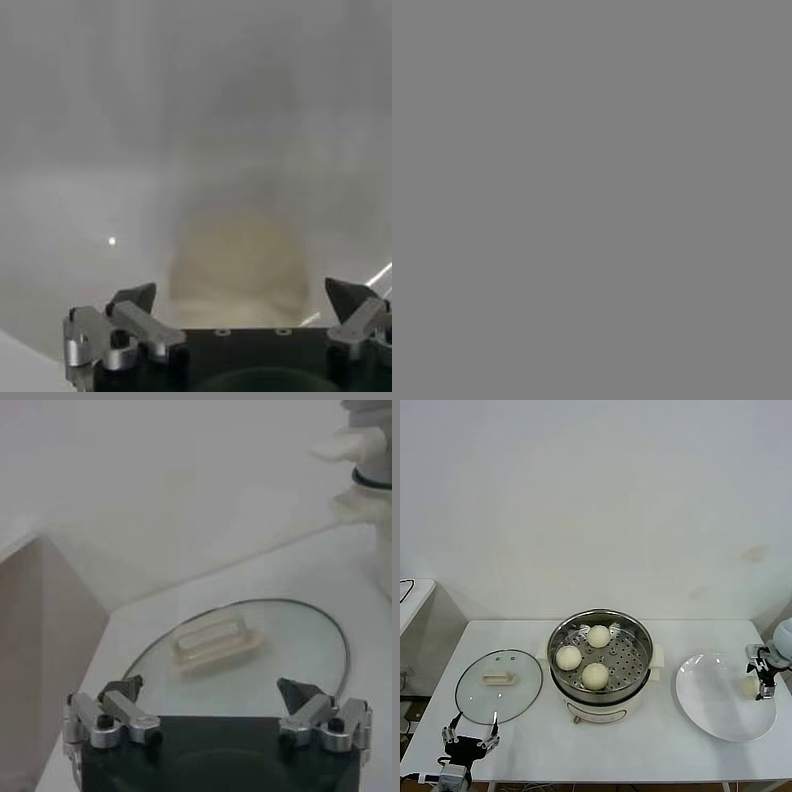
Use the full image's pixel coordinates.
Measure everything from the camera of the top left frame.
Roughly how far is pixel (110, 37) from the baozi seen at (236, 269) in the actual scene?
~5.8 inches
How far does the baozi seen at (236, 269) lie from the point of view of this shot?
~9.9 inches
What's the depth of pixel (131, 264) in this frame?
~9.7 inches
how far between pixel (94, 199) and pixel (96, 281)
~1.9 inches
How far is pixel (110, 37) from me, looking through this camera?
~8.7 inches
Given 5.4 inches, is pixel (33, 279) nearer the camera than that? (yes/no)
no
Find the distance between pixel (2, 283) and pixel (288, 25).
~8.4 inches
